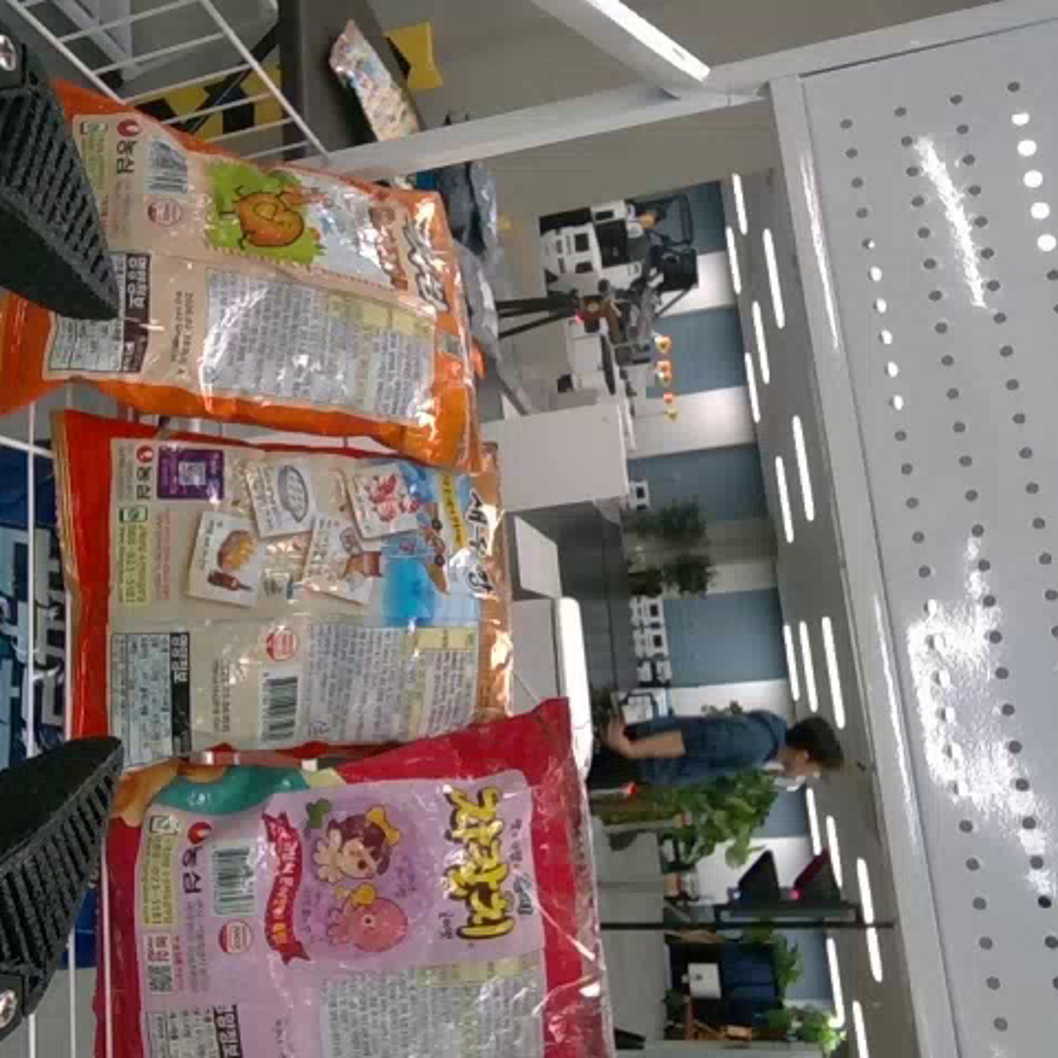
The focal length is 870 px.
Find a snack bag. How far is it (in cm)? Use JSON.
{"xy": [391, 904], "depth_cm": 35.8}
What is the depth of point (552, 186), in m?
2.296
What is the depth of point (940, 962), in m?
0.373
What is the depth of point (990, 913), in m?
0.372
